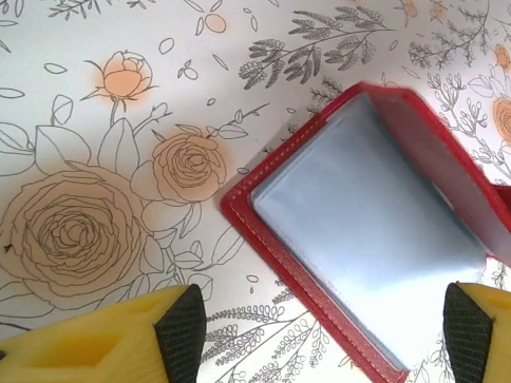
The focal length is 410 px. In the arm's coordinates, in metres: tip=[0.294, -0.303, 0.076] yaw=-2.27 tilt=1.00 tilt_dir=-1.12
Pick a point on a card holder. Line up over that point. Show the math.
Card holder: pixel (372, 212)
Where the gripper would land: (229, 315)
Offset right in the image ≈ 0.056 m
Offset up in the image ≈ 0.042 m
Image right, in the arm's axes = (cos(yaw), sin(yaw)) = (cos(-2.27), sin(-2.27)) = (-0.644, -0.765)
Image up, in the arm's axes = (-sin(yaw), cos(yaw)) = (0.765, -0.644)
Move = offset right × image right + offset up × image up = 0.056 × (-0.644, -0.765) + 0.042 × (0.765, -0.644) = (-0.004, -0.070) m
New position = tip + move = (0.294, -0.303) + (-0.004, -0.070) = (0.290, -0.373) m
Length of the move = √((-0.004)² + (-0.070)²) = 0.070 m
Lined up already (within 0.02 m)? 0.070 ≥ 0.02, so no
